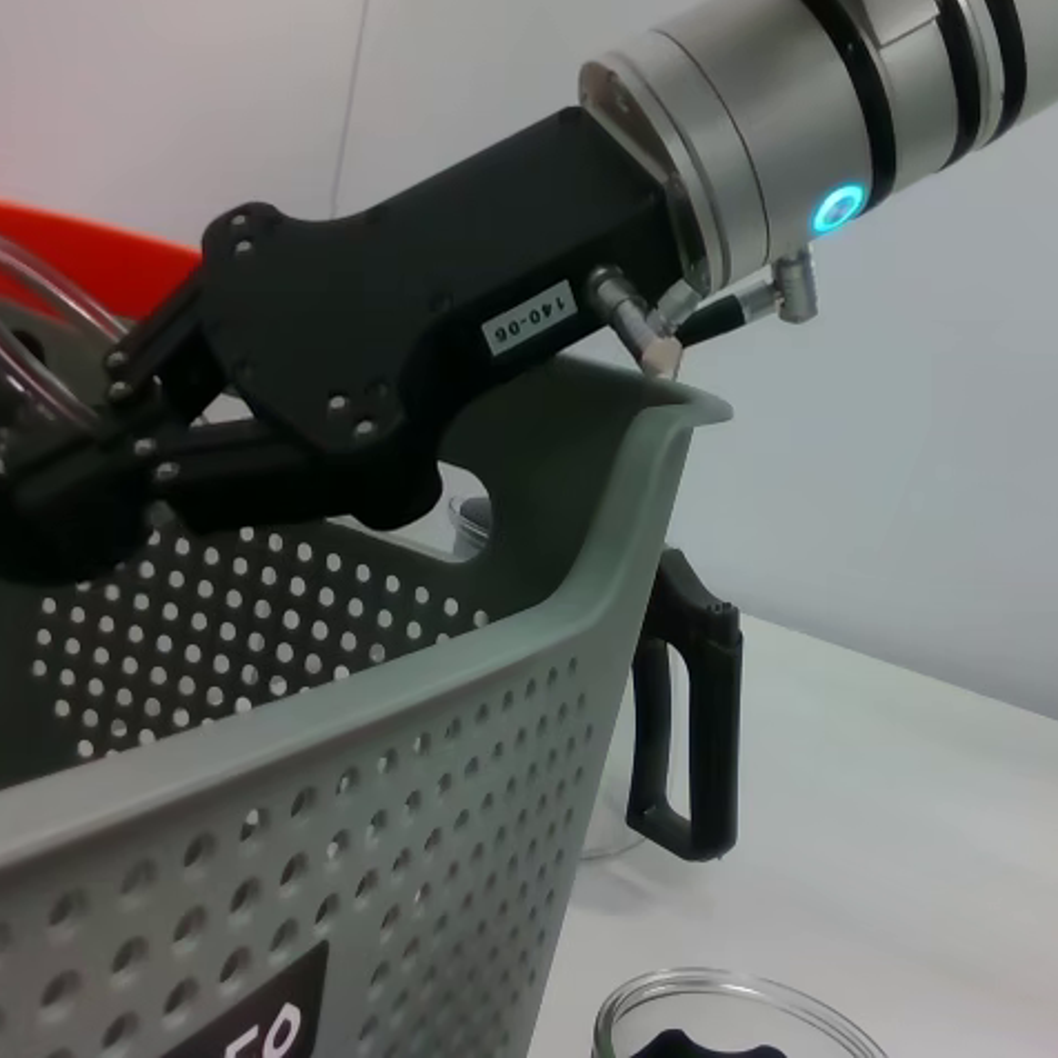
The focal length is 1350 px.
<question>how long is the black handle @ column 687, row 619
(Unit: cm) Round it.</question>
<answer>10 centimetres.</answer>
